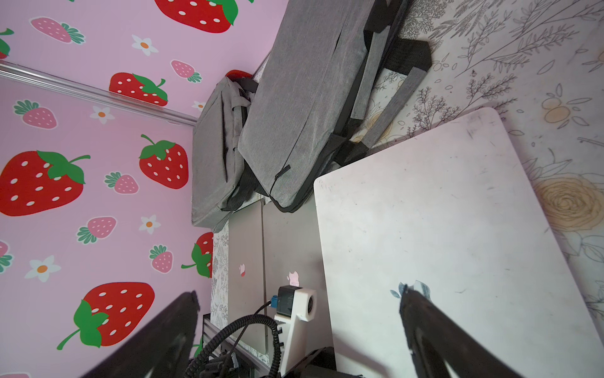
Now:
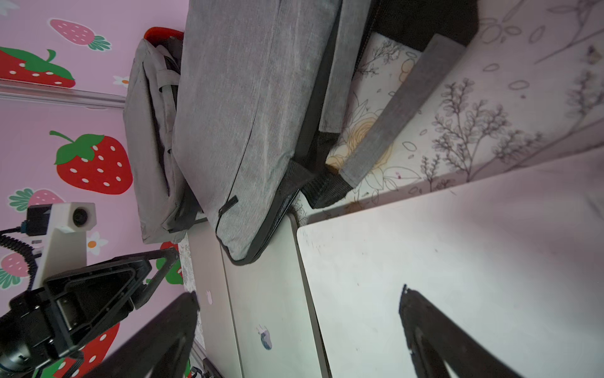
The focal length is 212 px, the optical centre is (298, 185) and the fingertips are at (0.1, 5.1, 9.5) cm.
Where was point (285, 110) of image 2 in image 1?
[331, 106]
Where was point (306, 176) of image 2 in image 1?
[341, 140]
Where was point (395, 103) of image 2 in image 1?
[394, 100]
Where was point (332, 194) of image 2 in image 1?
[356, 153]
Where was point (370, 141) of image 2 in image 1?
[379, 121]
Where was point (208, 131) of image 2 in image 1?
[273, 128]
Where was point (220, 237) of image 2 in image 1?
[272, 196]
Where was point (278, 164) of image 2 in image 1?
[323, 137]
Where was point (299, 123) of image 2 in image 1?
[339, 111]
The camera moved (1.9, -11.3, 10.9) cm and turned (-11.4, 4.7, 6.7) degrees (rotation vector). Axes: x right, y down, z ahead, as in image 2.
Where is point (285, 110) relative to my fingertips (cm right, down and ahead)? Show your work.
In image 1: (331, 106)
Lens distortion: small, but non-square pixels can throw off triangulation
Estimated depth ≈ 17.9 cm
Right of the camera ≈ -1.1 cm
Down from the camera ≈ -5.9 cm
Offset = (right, down, depth) − fingertips = (-1.1, -5.9, 17.9) − (0.1, 5.1, 9.5) = (-1.2, -11.0, 8.4) cm
Between the fingers? no
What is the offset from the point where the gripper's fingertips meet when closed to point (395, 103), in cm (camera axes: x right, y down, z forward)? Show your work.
In image 1: (394, 100)
Lens distortion: small, but non-square pixels can throw off triangulation
Estimated depth ≈ 14.2 cm
Right of the camera ≈ 6.5 cm
Down from the camera ≈ -5.1 cm
Offset = (right, down, depth) − fingertips = (6.5, -5.1, 14.2) − (0.1, 5.1, 9.5) = (6.4, -10.2, 4.7) cm
Between the fingers? no
